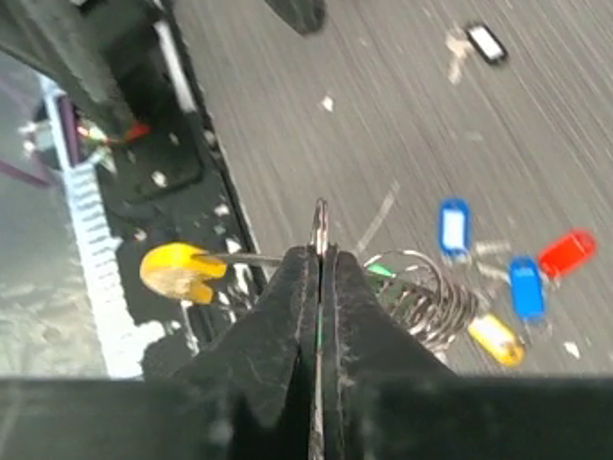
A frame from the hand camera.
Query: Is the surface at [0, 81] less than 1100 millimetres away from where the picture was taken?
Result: Yes.
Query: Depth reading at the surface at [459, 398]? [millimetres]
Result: 34 millimetres.
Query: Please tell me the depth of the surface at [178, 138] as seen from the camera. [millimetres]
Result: 606 millimetres.
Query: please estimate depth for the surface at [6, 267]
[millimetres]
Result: 595 millimetres.
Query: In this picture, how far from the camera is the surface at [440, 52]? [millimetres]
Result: 604 millimetres.
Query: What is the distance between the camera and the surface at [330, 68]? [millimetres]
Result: 615 millimetres.
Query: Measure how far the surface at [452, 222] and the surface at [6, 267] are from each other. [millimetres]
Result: 368 millimetres.
